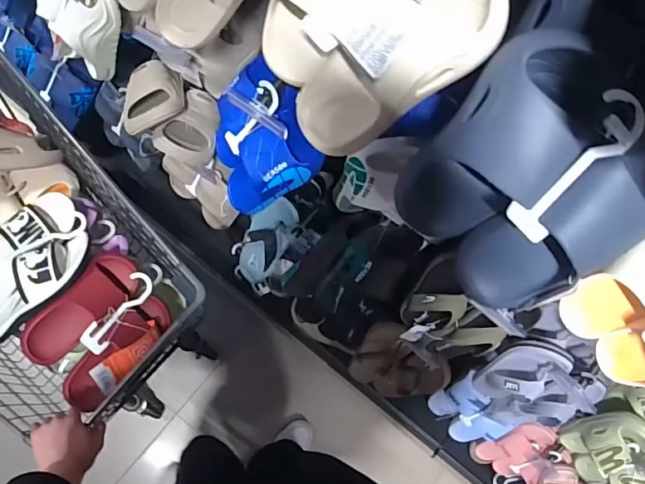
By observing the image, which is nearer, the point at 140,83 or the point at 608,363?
the point at 608,363

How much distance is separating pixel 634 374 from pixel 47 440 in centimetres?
78.5

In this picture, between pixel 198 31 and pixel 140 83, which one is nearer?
pixel 198 31

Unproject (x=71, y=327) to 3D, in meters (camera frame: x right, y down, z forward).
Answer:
(-0.392, 0.134, 0.722)

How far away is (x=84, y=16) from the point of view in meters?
0.732

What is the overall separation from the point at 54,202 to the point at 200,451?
1.836ft

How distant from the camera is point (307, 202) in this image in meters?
1.078

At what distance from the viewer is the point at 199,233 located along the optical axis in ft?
4.489

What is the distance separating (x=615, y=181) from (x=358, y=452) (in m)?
1.280

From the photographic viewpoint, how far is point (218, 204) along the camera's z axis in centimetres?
110.2

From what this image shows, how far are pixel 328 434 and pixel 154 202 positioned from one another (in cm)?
85.1

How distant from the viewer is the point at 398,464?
4.947ft

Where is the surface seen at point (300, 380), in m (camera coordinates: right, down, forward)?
(-0.061, 0.409, 1.466)

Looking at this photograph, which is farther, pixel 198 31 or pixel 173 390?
pixel 173 390

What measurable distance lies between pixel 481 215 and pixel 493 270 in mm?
62

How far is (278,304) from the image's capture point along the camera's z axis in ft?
4.632

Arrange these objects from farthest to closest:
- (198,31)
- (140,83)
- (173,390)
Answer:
(173,390) → (140,83) → (198,31)

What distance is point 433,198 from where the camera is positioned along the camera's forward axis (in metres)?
0.541

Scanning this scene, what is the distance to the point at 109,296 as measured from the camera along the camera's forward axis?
0.750 metres

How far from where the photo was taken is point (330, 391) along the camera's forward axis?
146.5cm

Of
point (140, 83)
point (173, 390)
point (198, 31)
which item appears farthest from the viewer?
point (173, 390)

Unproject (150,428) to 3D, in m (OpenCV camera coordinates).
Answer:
(-0.474, 0.528, 1.308)

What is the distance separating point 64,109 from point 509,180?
3.423ft
